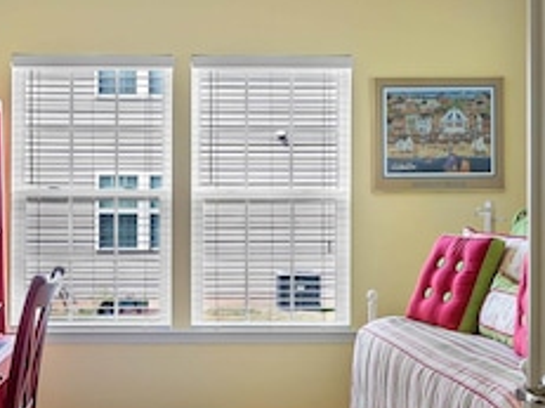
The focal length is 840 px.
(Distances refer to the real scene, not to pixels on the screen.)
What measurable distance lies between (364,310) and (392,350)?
119 centimetres

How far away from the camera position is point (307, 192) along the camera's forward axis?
4.78 meters

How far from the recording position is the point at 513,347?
131 inches

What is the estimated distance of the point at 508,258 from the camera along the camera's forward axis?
153 inches

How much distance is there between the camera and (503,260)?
3.91 metres

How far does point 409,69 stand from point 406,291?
4.07ft

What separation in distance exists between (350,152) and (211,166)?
0.79 metres

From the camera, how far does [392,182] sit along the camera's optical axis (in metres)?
4.81

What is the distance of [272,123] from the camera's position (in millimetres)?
4747

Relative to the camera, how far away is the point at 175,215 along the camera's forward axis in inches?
184

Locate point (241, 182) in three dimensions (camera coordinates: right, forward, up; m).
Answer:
(-0.18, 4.74, 0.12)

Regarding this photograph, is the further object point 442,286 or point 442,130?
point 442,130

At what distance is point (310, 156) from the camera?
15.7ft

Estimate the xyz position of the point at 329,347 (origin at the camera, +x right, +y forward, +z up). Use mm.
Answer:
(305, 4696, -798)

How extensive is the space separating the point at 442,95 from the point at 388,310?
48.8 inches

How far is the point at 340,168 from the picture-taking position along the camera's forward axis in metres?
4.81

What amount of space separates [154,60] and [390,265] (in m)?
1.74

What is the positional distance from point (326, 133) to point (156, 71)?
101 centimetres

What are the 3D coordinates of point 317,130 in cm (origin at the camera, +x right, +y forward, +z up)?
(24, 479, 41)
